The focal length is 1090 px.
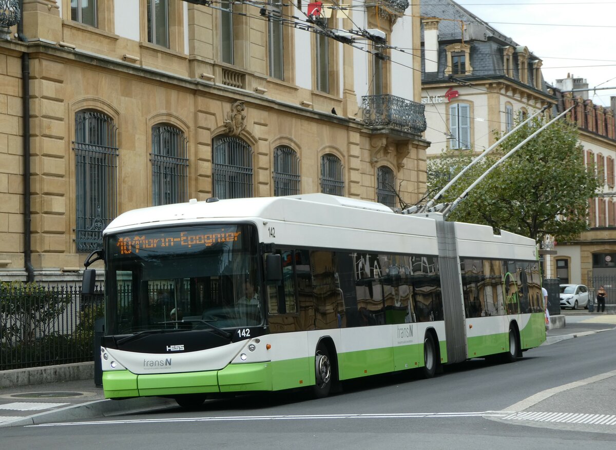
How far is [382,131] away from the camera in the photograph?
106 feet

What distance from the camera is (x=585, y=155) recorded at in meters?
72.1

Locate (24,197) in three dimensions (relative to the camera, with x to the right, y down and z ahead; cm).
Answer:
(-542, -53, 2075)

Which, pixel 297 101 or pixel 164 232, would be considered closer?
pixel 164 232

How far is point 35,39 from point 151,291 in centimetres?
890

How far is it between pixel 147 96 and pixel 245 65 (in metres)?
3.90

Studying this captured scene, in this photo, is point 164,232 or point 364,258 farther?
point 364,258

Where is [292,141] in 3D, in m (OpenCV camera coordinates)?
(-0.42, -2.22, 28.94)

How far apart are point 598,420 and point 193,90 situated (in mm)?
16159

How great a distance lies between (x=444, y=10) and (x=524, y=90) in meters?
6.76

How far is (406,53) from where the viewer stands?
34.3 meters

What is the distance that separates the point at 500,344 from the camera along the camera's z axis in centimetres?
2217

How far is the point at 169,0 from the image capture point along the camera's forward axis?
2506 cm

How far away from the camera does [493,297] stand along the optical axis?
21859 mm

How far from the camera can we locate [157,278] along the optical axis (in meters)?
13.7

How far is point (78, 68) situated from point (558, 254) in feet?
176

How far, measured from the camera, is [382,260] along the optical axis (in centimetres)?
1723

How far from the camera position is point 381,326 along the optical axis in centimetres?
1688

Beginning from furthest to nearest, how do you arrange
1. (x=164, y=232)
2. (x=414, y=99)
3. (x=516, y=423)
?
(x=414, y=99) > (x=164, y=232) > (x=516, y=423)

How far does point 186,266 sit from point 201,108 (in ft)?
40.2

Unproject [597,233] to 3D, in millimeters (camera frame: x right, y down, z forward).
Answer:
(18626, 561, 69812)

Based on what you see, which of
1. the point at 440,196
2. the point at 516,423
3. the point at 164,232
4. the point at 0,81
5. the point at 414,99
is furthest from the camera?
the point at 414,99

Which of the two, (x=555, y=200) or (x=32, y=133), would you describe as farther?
(x=555, y=200)
